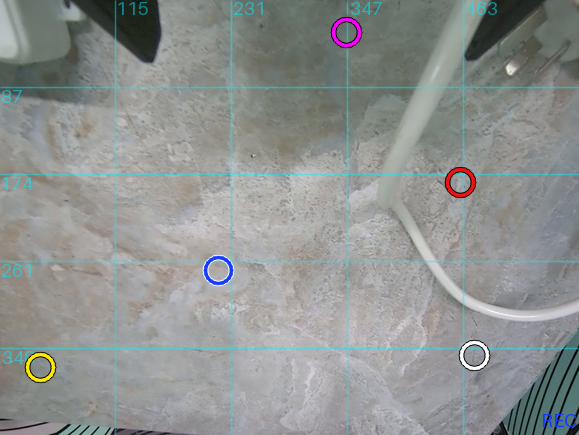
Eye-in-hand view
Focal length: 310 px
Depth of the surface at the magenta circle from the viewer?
141 millimeters
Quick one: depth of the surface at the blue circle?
218 millimeters
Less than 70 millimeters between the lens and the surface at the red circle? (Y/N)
N
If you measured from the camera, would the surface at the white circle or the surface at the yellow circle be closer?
the surface at the white circle
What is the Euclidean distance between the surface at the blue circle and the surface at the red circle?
163 millimeters
